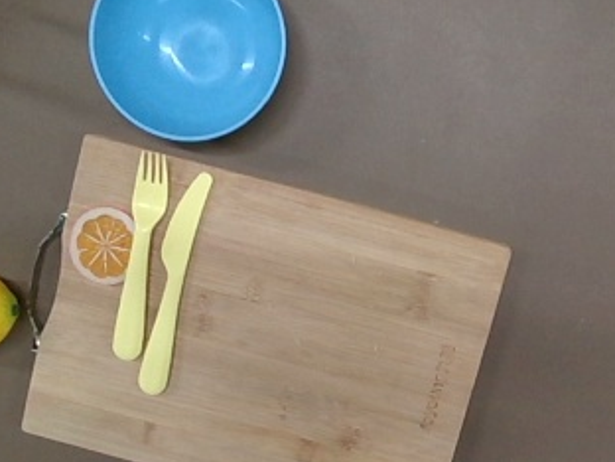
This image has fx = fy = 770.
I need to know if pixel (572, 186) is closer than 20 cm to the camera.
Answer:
No.
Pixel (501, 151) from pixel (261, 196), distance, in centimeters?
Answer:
18.4 cm.
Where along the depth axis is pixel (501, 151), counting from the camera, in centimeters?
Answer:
56.5 cm.
